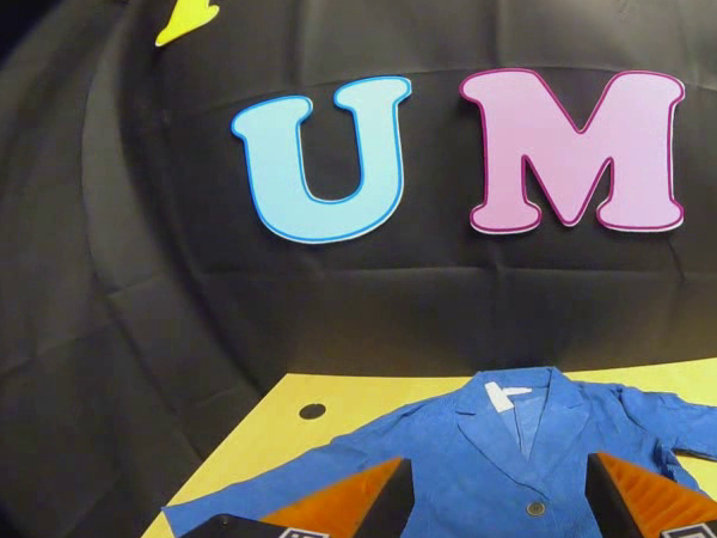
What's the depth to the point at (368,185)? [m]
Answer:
0.564m
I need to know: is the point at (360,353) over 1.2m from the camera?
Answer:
No
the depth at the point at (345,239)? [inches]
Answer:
24.1in
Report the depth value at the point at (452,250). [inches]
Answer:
22.2in
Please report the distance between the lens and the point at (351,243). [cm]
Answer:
61.5cm
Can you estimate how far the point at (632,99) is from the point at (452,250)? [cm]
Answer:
37.1cm
